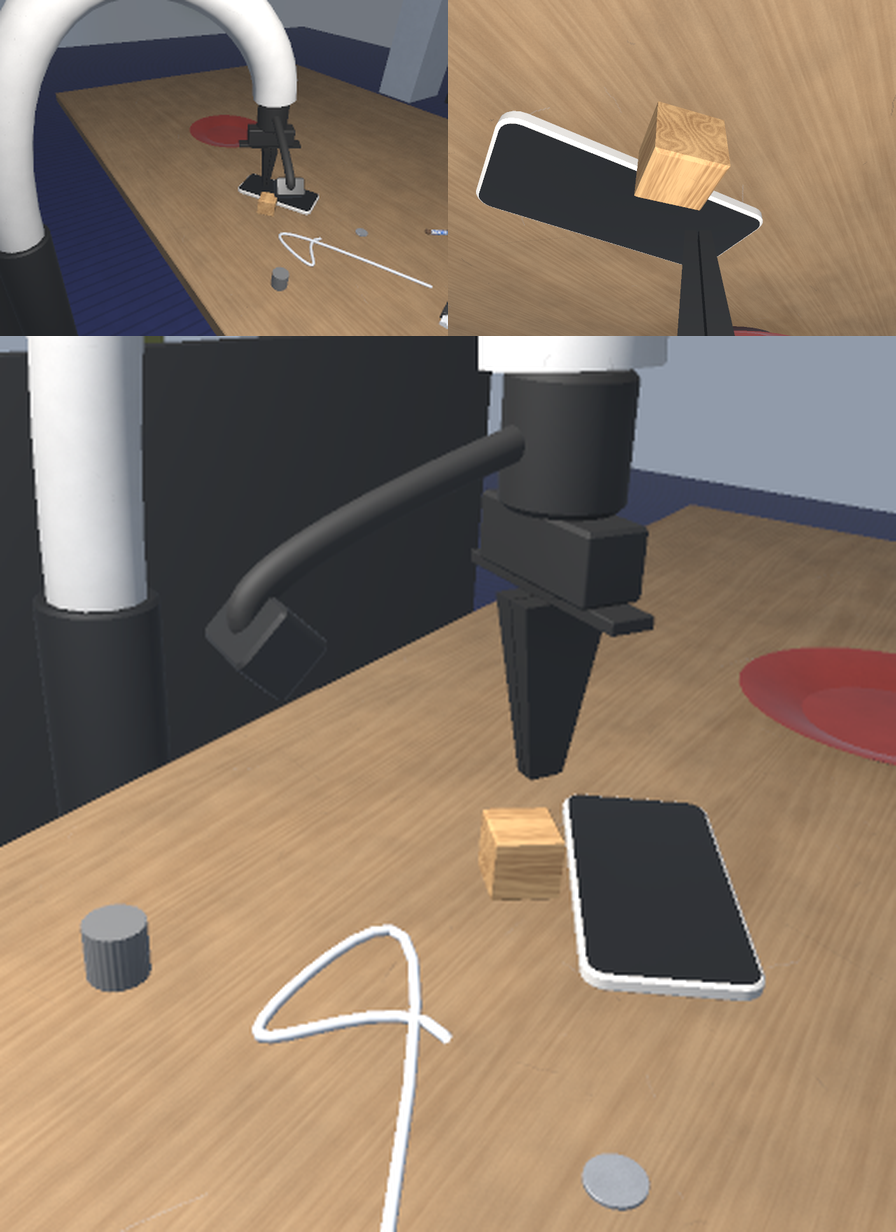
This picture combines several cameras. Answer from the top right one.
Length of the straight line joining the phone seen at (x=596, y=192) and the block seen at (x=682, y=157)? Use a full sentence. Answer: Between the phone seen at (x=596, y=192) and the block seen at (x=682, y=157), the distance is 7.4 cm.
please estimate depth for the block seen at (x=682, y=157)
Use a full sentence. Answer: In this image, the depth of the block seen at (x=682, y=157) is roughly 13.8 cm.
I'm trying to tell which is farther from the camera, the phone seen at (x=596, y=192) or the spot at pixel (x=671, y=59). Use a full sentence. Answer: Between the phone seen at (x=596, y=192) and the spot at pixel (x=671, y=59), the more distant from the lens is the phone seen at (x=596, y=192).
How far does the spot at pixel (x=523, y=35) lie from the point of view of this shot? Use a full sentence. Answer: From where the picture was taken, the spot at pixel (x=523, y=35) is about 13.5 cm away.
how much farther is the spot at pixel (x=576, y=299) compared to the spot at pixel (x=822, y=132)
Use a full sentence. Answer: The depth offset of the spot at pixel (x=576, y=299) relative to the spot at pixel (x=822, y=132) is 15.5 cm.
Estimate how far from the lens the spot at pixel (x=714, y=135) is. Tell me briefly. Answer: The spot at pixel (x=714, y=135) sits 15.3 cm from the camera.
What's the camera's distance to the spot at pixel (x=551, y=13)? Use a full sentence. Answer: In this image, the depth of the spot at pixel (x=551, y=13) is roughly 12.9 cm.
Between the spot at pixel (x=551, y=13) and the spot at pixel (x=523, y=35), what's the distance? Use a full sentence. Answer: The straight-line distance between the spot at pixel (x=551, y=13) and the spot at pixel (x=523, y=35) is 1.6 cm.
